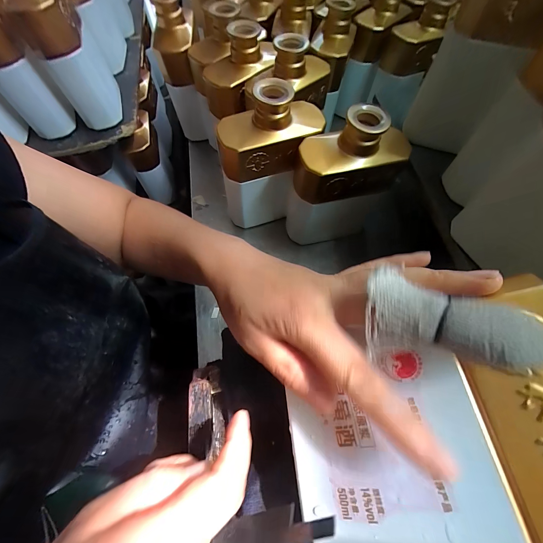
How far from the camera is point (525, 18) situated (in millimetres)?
175

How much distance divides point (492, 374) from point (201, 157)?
1.509 feet

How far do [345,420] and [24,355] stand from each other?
185 mm

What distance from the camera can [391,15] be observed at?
34.2 cm

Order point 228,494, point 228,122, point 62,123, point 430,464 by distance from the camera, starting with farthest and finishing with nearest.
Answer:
point 62,123 > point 228,122 > point 228,494 > point 430,464

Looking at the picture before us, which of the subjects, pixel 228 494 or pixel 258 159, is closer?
pixel 228 494

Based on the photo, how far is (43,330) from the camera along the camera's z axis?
16.3cm

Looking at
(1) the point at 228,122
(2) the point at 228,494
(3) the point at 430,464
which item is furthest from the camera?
(1) the point at 228,122

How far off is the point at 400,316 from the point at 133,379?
0.743 ft

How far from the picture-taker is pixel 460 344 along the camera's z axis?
10.0cm

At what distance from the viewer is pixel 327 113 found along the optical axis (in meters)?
0.467

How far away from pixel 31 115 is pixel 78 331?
0.344 metres

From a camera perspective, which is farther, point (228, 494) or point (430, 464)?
point (228, 494)

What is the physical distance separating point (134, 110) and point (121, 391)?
401mm

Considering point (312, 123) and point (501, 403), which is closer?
point (501, 403)

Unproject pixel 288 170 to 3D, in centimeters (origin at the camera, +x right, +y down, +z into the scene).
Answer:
(1.9, -11.3, 29.9)

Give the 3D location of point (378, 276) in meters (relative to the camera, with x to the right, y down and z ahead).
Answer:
(0.049, 0.003, 0.122)

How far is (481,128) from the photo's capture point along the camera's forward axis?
0.680 ft

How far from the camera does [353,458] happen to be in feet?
0.422

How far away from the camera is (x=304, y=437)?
144mm

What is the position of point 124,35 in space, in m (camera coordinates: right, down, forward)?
(-0.265, -0.426, 0.479)

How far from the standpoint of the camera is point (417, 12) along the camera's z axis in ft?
1.152

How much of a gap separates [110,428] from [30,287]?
0.415 ft
